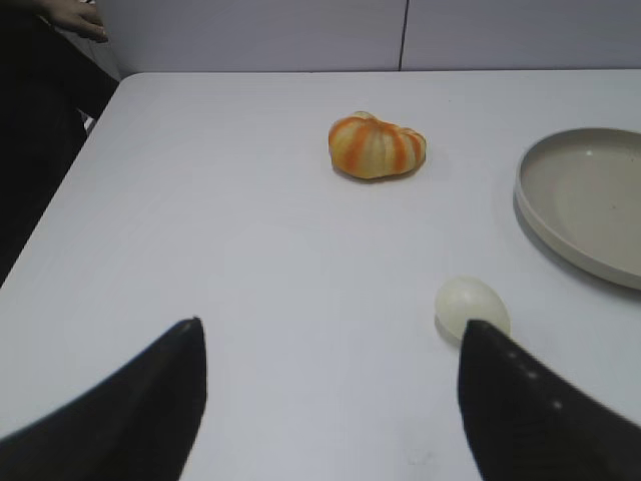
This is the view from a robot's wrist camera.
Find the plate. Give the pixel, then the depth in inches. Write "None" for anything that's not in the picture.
[572, 241], 17.9 inches
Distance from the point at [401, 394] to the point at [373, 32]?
20.4 inches
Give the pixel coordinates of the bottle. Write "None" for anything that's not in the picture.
None
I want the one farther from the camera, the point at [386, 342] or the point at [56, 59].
the point at [56, 59]
